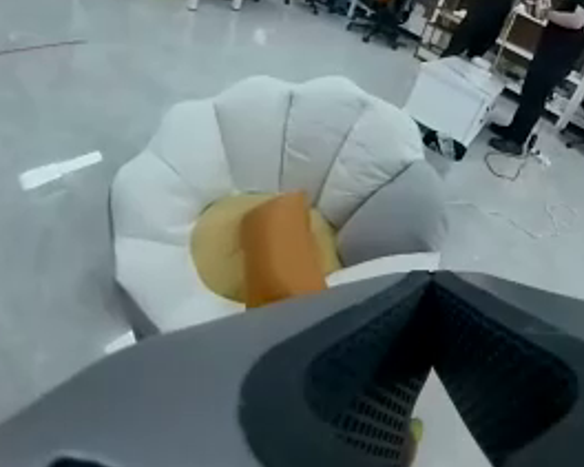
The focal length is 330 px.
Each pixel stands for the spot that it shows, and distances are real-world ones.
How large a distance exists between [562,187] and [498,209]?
843mm

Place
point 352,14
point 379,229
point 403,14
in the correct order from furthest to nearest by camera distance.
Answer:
point 352,14
point 403,14
point 379,229

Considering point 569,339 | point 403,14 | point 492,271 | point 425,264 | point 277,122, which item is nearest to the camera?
point 569,339

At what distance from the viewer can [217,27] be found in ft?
8.140

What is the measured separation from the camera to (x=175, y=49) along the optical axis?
82.07 inches

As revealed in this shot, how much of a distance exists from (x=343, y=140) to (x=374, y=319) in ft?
2.923

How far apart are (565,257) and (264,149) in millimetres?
1528

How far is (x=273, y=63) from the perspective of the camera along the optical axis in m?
2.284

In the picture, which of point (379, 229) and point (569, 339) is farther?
point (379, 229)

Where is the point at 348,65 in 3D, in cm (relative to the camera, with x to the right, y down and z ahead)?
(41.2, -140.3, 259.3)

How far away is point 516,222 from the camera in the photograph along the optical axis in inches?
59.21

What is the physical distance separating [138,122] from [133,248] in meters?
0.934

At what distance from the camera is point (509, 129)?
6.525 feet

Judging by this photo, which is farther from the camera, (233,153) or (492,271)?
(492,271)

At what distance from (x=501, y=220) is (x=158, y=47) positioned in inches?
91.78

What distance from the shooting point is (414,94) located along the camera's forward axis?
1.831m

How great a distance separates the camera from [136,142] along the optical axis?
4.774 ft

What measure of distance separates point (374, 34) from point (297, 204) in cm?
343.3

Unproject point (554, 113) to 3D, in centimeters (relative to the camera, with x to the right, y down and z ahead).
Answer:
(273.8, -112.7, 265.1)

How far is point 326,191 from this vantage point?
98.7 cm

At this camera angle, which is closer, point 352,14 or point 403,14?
point 403,14

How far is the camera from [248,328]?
0.304 ft

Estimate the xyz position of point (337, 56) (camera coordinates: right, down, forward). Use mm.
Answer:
(323, -1534, 2689)
